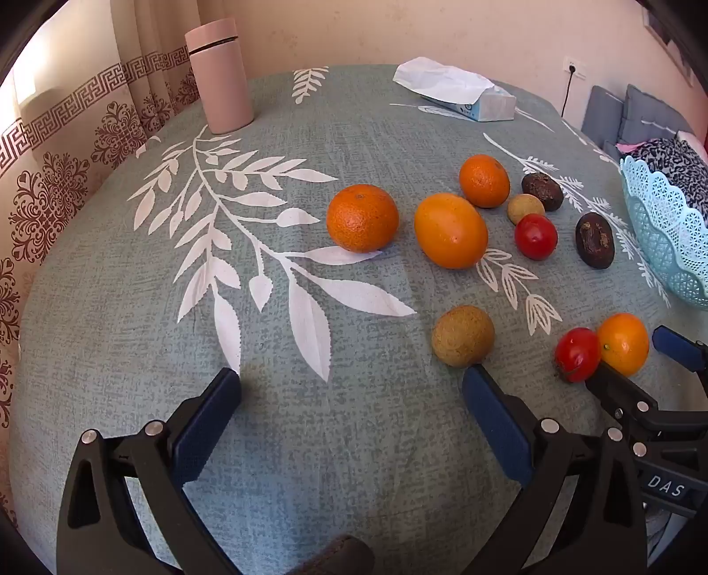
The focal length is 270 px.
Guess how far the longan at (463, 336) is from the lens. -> 10.0 cm.
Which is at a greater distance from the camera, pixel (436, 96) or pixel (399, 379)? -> Pixel (436, 96).
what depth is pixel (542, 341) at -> 11.5 cm.
